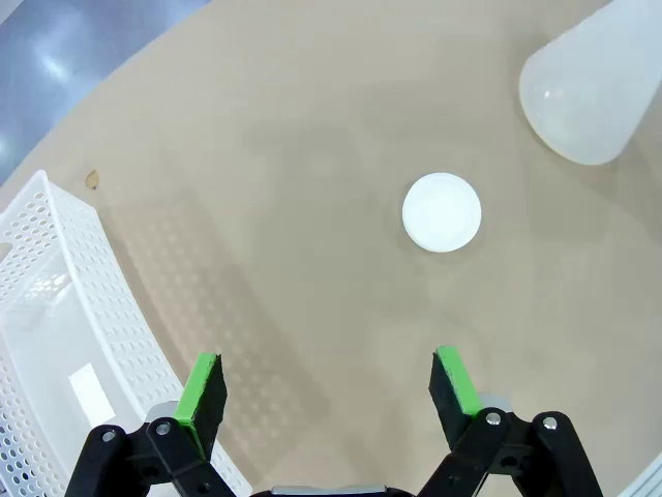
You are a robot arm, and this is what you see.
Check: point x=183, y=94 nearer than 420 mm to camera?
Yes.
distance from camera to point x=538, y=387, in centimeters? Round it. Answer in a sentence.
In this image, the depth of point x=538, y=387 is roughly 23 cm.
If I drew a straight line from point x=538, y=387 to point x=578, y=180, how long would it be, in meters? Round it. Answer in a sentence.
A string stretched from point x=538, y=387 to point x=578, y=180 would measure 0.16 m.
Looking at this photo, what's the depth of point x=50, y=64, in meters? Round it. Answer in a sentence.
Looking through the camera, point x=50, y=64 is about 1.42 m away.
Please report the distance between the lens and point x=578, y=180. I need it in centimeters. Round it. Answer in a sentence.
The range from the camera to point x=578, y=180 is 24 cm.
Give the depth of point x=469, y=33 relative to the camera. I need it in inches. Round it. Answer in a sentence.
Seen from the camera, point x=469, y=33 lies at a depth of 10 in.
